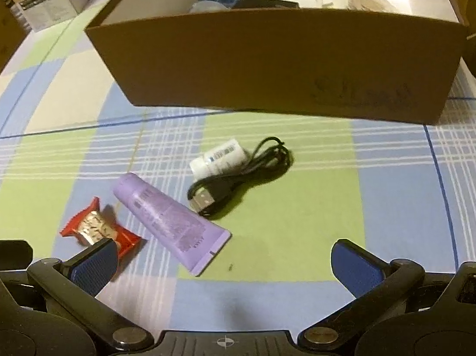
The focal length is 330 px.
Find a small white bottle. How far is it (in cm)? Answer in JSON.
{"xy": [226, 157], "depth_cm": 27.6}
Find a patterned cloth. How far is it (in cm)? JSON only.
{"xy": [430, 195], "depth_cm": 23.3}
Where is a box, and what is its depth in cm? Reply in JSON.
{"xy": [348, 63], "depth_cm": 24.0}
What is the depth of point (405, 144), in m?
0.27
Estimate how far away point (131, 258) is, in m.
0.27
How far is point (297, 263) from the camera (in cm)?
23.5
